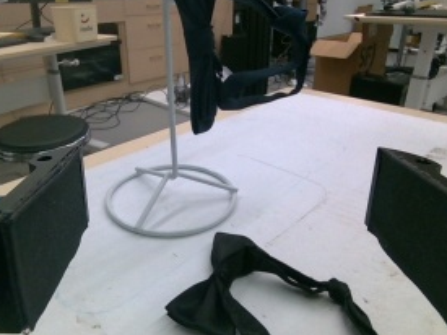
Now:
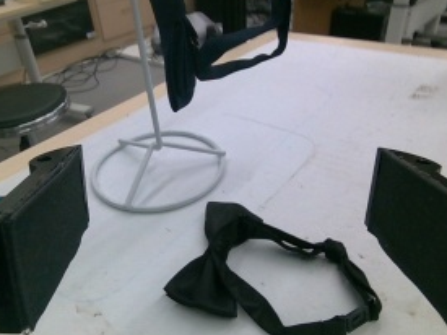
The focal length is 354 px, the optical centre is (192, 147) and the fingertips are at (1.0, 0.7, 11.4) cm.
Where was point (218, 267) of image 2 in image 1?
[221, 293]
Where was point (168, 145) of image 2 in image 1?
[183, 176]
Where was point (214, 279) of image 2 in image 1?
[216, 304]
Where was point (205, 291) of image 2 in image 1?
[206, 314]
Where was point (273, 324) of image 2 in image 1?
out of view
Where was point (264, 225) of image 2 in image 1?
[270, 257]
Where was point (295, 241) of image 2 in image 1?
[299, 277]
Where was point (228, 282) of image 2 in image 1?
[229, 308]
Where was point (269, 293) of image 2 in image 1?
[269, 325]
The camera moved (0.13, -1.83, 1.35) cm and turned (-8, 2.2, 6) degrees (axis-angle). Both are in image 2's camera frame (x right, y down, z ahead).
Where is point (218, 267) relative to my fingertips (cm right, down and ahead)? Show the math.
In image 1: (221, 293)
Lens distortion: small
Without the rotation = (221, 293) rotated by (8, -2.2, -6) degrees = (218, 235)
Disparity in y = 235 - 267 = -32 px
Pixels from centre = 235 - 147 = 88 px
Depth = (focal length · move down - pixels from centre · move ahead) / disparity = (354 · (-1.83) - 88 · 1.35) / (-32) = (-647.82 - 118.8) / (-32) = -766.62 / (-32) = 24.0 cm
Right of the camera = (x - centre x) · depth / focal length = (218 - 192) · 24.0 / 354 = 1.8 cm
Down from the camera = (y - centre y) · depth / focal length = (267 - 147) · 24.0 / 354 = 8.1 cm
Offset = (right, down, depth) - fingertips = (1.8, 8.1, 24.0) - (1.0, 0.7, 11.4) = (0.8, 7.4, 12.6) cm
Between the fingers? no
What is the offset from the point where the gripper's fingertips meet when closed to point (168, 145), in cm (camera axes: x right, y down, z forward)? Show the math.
In image 1: (183, 176)
Lens distortion: small
Without the rotation = (183, 176) rotated by (8, -2.2, -6) degrees = (170, 128)
Disparity in y = 128 - 145 = -17 px
Pixels from centre = 128 - 147 = -19 px
Depth = (focal length · move down - pixels from centre · move ahead) / disparity = (354 · (-1.83) - (-19) · 1.35) / (-17) = (-647.82 - (-25.65)) / (-17) = -622.17 / (-17) = 36.6 cm
Right of the camera = (x - centre x) · depth / focal length = (168 - 192) · 36.6 / 354 = -2.5 cm
Down from the camera = (y - centre y) · depth / focal length = (145 - 147) · 36.6 / 354 = -0.2 cm
Offset = (right, down, depth) - fingertips = (-2.5, -0.2, 36.6) - (1.0, 0.7, 11.4) = (-3.5, -0.9, 25.2) cm
Between the fingers? no
